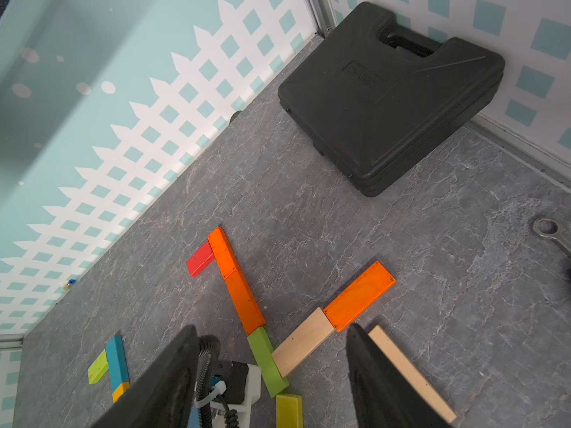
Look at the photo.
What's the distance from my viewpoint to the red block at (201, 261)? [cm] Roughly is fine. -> Its depth is about 43cm.
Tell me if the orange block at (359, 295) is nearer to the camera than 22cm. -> no
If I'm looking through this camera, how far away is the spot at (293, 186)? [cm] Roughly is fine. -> About 40cm from the camera.
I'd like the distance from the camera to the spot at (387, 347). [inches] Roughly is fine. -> Close to 11in.
